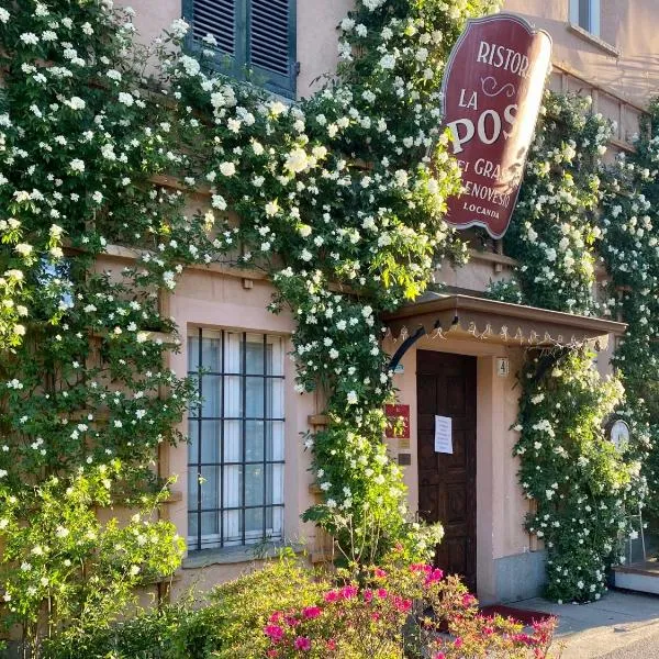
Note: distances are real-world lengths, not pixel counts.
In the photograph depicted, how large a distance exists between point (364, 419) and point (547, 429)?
2.52 meters

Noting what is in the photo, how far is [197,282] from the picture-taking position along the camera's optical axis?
6535mm

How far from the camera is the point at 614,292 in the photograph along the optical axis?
10.3 metres

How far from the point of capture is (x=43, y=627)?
5.48 m

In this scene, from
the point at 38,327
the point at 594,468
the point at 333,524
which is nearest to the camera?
the point at 38,327

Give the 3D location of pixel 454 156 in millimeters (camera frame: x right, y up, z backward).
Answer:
(1138, 1579, -8078)

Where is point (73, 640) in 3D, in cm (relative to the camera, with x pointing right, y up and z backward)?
(-151, -184, -522)

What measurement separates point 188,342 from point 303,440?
1.23 m

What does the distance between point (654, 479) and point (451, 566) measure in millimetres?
3252

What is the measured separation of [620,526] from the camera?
363 inches

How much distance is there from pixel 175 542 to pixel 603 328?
454 centimetres

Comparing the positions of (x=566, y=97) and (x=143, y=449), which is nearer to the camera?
(x=143, y=449)

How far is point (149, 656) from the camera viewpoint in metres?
5.11

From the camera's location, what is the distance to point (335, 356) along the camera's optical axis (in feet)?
22.8

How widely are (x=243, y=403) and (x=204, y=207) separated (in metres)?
1.54

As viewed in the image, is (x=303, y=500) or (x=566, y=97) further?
(x=566, y=97)

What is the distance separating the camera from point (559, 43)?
9.97 metres

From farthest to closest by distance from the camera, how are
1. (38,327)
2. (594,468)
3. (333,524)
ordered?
1. (594,468)
2. (333,524)
3. (38,327)

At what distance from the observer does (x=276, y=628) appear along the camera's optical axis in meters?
4.32

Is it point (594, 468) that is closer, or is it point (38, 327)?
point (38, 327)

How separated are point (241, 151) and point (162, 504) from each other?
263 cm

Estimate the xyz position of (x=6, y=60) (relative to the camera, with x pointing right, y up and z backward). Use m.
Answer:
(-2.08, 1.73, -5.69)

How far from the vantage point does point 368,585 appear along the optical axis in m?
5.51
